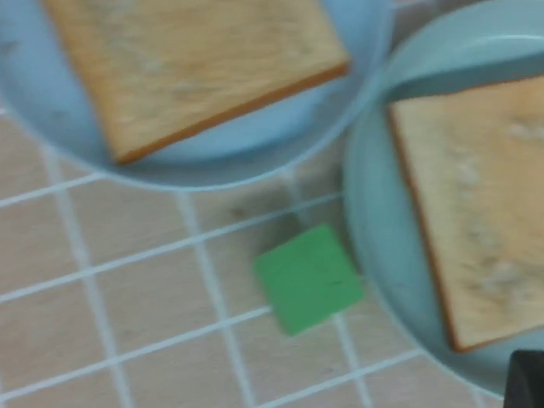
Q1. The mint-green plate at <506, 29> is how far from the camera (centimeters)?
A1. I'd say 33.9 centimeters.

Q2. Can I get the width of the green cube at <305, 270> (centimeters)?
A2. Looks like 3.6 centimeters.

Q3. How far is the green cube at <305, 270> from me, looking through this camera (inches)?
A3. It's roughly 11.1 inches from the lens.

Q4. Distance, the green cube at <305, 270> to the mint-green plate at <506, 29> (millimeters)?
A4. About 158 millimeters apart.

